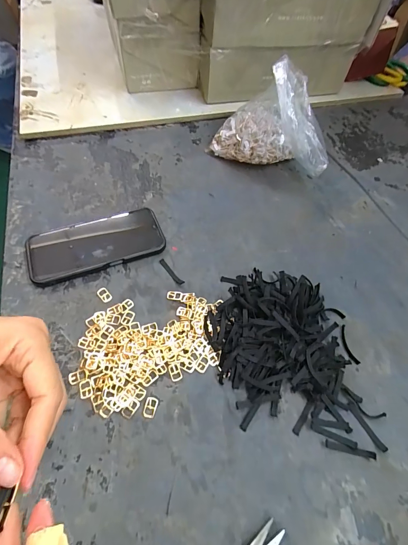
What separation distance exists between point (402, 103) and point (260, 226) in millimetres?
533

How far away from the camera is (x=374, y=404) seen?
326mm

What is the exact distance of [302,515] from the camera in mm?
274

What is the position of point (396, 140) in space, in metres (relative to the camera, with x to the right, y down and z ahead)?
(0.387, -0.266, 0.586)

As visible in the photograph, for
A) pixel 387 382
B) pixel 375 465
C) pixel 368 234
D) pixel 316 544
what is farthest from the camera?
pixel 368 234

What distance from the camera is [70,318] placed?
352 millimetres

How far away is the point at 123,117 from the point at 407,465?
623mm

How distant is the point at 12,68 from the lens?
124.5 centimetres

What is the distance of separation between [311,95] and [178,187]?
0.382 meters

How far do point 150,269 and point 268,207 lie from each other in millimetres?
206

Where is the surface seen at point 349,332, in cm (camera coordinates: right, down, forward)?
(17.5, 7.2, 36.3)

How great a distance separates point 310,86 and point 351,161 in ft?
0.629

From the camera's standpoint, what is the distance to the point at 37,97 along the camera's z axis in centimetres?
54.6

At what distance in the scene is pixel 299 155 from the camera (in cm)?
43.3

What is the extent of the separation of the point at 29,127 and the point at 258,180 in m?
0.402

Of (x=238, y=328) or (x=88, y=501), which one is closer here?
(x=88, y=501)

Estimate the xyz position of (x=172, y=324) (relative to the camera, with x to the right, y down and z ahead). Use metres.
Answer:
(-0.036, 0.059, 0.355)

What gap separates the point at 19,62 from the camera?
617mm

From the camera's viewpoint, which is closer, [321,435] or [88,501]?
[88,501]

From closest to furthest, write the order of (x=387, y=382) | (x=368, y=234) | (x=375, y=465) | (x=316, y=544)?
1. (x=316, y=544)
2. (x=375, y=465)
3. (x=387, y=382)
4. (x=368, y=234)

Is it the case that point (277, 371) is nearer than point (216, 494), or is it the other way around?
point (216, 494)

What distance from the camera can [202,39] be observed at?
505 mm

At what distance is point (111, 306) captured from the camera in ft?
1.191
